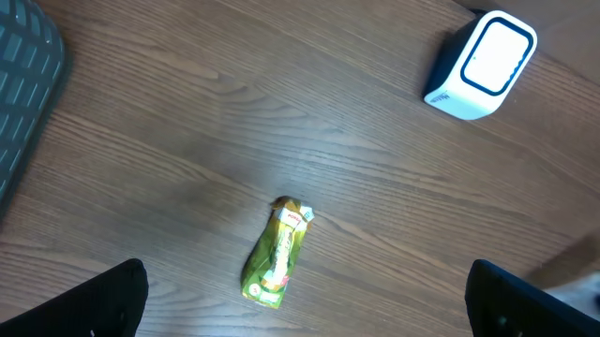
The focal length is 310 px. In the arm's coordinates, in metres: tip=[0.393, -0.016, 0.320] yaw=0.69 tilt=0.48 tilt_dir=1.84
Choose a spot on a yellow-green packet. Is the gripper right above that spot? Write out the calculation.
Yellow-green packet: pixel (274, 256)
Spot straight below the gripper: (250, 189)
Offset right in the image ≈ 0.028 m
Offset up in the image ≈ -0.080 m
Image right, in the arm's axes = (cos(yaw), sin(yaw)) = (cos(0.69), sin(0.69)) = (0.771, 0.637)
Image up, in the arm's axes = (-sin(yaw), cos(yaw)) = (-0.637, 0.771)
Move = offset right × image right + offset up × image up = 0.028 × (0.771, 0.637) + (-0.080) × (-0.637, 0.771) = (0.073, -0.044) m
Target = tip + move = (0.393, -0.016) + (0.073, -0.044) = (0.466, -0.060) m
Length of the move = √(0.073² + (-0.044)²) = 0.085 m
Lined up (within 0.02 m)? 0.085 ≥ 0.02, so no
